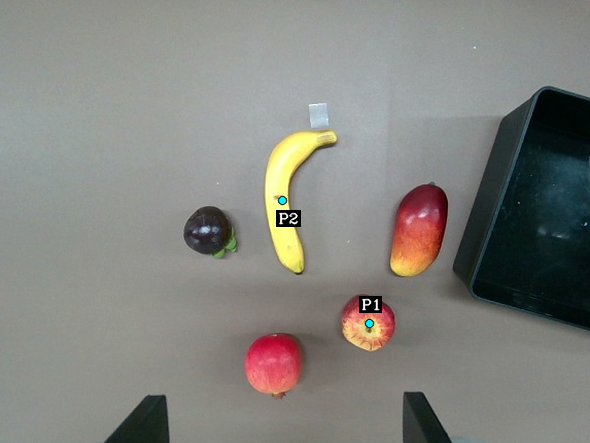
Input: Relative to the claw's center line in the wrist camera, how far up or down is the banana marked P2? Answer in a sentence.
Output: That's 9.7 centimetres up, gripper frame.
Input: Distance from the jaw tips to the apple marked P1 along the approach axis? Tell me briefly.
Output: Roughly 32.9 centimetres.
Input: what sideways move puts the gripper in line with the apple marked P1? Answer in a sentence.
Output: It's 8.1 centimetres right.
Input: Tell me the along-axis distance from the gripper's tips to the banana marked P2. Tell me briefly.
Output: 34.7 centimetres forward.
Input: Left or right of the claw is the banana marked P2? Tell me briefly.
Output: Left for the banana marked P2.
